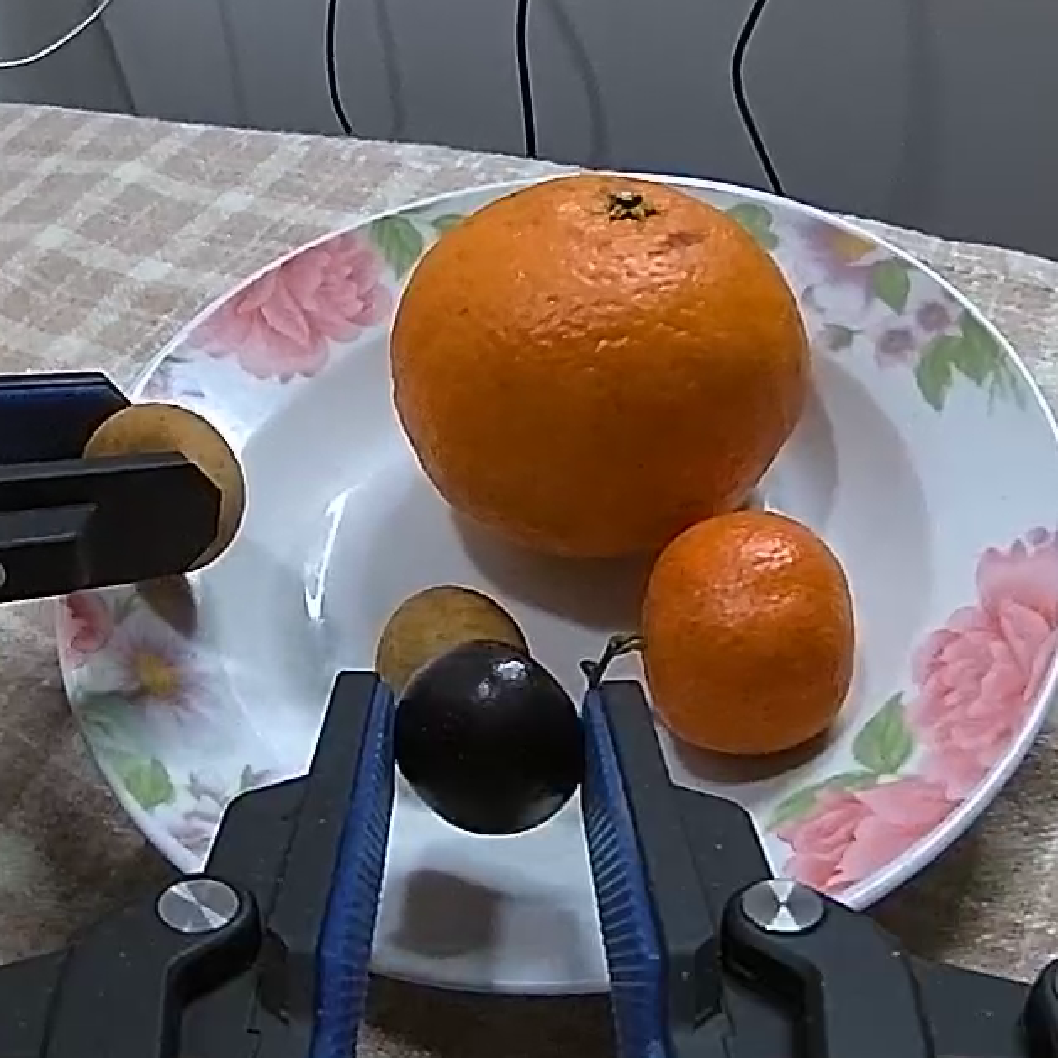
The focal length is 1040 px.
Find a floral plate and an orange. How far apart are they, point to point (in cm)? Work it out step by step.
Floral plate: pixel (932, 473), depth ~ 17.8 cm
Orange: pixel (596, 352), depth ~ 15.9 cm
Gap in the image plane ~ 6.8 cm
Depth gap = 17.8 - 15.9 = 1.9 cm
Total distance = sqrt(gap in the image plane**2 + depth gap**2) = sqrt(6.8**2 + 1.9**2) = 7.1 cm
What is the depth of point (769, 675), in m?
0.143
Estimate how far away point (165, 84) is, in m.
0.630
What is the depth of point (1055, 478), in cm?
15.7
